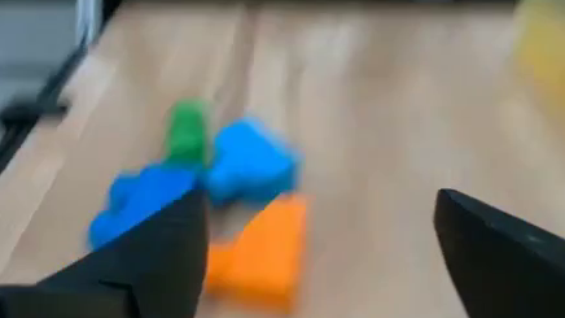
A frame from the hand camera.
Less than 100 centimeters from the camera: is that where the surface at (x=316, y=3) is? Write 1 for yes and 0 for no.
1
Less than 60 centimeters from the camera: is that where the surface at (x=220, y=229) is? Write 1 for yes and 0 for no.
1
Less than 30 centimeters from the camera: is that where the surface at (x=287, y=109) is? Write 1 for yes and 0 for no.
0
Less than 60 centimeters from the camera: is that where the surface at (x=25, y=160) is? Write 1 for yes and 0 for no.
1
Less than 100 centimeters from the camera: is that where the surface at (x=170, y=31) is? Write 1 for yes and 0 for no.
1
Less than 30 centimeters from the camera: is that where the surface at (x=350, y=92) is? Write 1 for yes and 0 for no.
0
